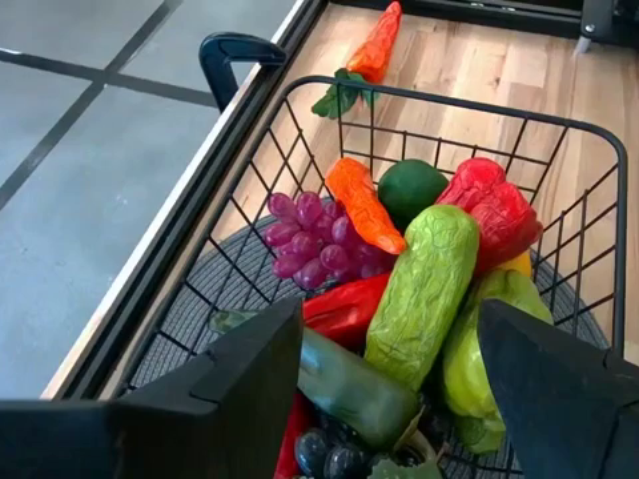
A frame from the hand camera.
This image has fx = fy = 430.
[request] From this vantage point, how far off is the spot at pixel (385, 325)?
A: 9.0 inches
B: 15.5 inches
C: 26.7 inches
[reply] A
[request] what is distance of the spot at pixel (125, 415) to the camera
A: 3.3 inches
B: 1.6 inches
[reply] B
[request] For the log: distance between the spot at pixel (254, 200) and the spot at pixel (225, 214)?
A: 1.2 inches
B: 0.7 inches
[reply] A
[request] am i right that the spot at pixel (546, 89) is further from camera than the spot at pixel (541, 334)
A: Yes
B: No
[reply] A
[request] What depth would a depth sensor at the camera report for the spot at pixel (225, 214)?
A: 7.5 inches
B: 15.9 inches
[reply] B
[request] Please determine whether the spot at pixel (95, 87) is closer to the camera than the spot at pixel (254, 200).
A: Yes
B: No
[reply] B
